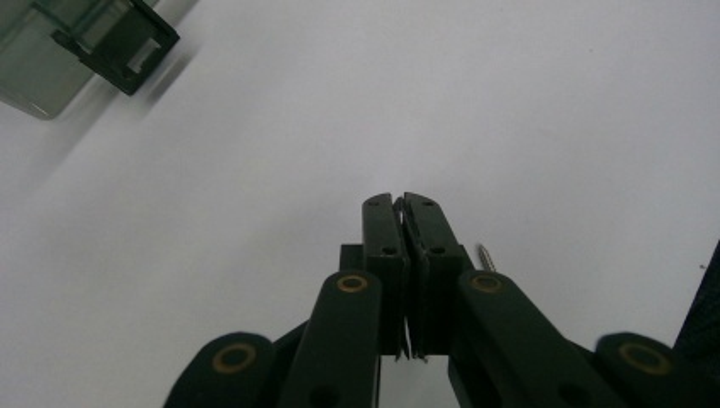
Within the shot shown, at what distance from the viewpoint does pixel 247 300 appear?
12.1cm

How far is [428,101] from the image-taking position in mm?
136

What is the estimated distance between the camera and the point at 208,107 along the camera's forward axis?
0.13 meters

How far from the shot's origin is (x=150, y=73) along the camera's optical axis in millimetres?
127

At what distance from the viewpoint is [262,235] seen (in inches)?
4.93

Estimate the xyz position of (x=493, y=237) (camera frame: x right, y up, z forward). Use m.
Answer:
(0.047, -0.012, 0.129)

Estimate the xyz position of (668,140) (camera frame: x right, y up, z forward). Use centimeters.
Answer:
(11.7, 2.4, 13.8)

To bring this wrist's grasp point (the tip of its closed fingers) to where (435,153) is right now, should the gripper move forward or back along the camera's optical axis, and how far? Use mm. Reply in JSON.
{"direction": "forward", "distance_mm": 20}

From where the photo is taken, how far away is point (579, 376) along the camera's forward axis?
0.161ft

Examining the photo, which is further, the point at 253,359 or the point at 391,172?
the point at 391,172

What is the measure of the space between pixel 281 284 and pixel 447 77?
9.6 centimetres

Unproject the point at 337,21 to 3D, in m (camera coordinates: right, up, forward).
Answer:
(-0.008, 0.070, 0.140)

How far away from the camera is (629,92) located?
5.52 inches

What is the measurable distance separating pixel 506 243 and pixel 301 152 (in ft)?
0.26

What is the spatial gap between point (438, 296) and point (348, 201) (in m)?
0.06

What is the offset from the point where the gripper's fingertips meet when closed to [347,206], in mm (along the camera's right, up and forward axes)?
(-15, 6, 16)

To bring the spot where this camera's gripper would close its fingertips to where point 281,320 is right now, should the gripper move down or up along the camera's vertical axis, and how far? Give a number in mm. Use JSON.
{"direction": "down", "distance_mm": 32}

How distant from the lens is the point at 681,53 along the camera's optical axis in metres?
0.14

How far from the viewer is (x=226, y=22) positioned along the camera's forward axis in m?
0.14

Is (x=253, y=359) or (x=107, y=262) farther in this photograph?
(x=107, y=262)

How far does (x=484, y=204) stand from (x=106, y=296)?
132mm

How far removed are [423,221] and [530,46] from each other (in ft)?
0.33

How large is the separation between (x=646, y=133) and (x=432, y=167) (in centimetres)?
8.4

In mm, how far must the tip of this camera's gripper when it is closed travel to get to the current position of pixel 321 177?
33
